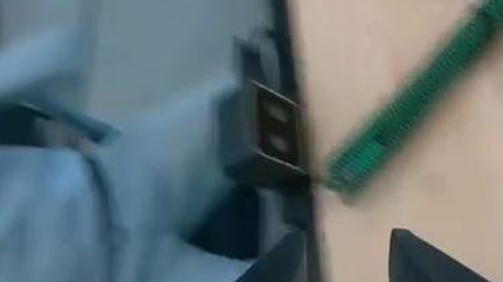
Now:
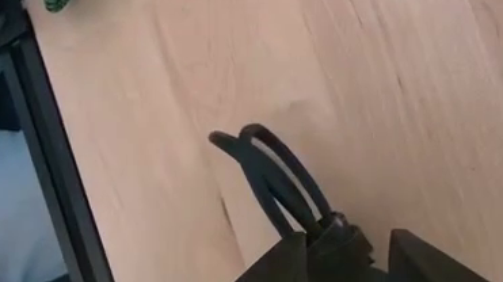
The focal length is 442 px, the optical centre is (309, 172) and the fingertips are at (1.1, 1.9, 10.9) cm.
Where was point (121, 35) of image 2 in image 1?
[387, 220]
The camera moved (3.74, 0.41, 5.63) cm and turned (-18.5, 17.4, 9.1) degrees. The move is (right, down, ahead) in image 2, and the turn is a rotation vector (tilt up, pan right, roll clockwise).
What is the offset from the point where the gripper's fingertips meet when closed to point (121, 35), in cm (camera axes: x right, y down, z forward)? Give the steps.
Same point in image 1: (387, 220)
Lens distortion: small
Corrected for the turn = (387, 220) rotated by (18.5, -17.4, -9.1) degrees = (246, 73)
Parallax in x = 246 - 121 = 125 px
Pixels from centre = 246 - 309 = -63 px
Depth = (focal length * move right - pixels from centre * move ahead) / parallax = (442 * 3.74 - (-63) * 5.63) / 125 = (1653.08 - (-354.69)) / 125 = 2007.77 / 125 = 16.1 cm
Right of the camera = (x - centre x) * depth / focal length = (121 - 309) * 16.1 / 442 = -6.8 cm
Down from the camera = (y - centre y) * depth / focal length = (35 - 172) * 16.1 / 442 = -5.0 cm
Offset = (right, down, depth) - fingertips = (-6.8, -5.0, 16.1) - (1.1, 1.9, 10.9) = (-7.9, -6.9, 5.2) cm
Would closing now pinch that exact spot? no
